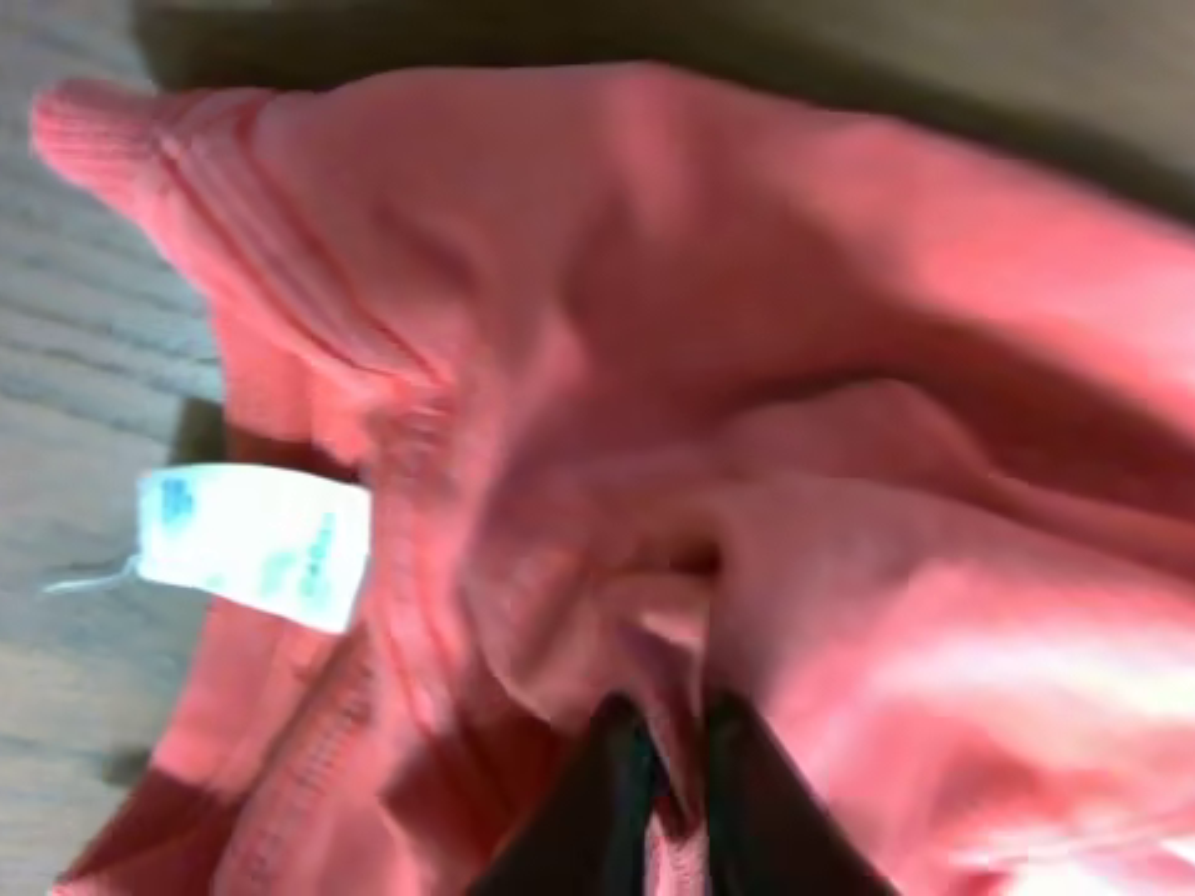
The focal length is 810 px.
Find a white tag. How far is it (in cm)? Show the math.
Pixel: (252, 531)
Edge pixels: (141, 508), (363, 564)
Apparent size = √((363 − 141)² + (564 − 508)²) = 229 px
True size ≈ 3.7 cm
Distance = focal length × true size / apparent size = 810 × 3.7 / 229 = 13.1 cm
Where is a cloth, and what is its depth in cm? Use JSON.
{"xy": [832, 426], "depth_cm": 12.9}
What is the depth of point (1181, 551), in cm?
14.9
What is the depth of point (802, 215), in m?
0.12
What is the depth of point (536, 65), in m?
0.11
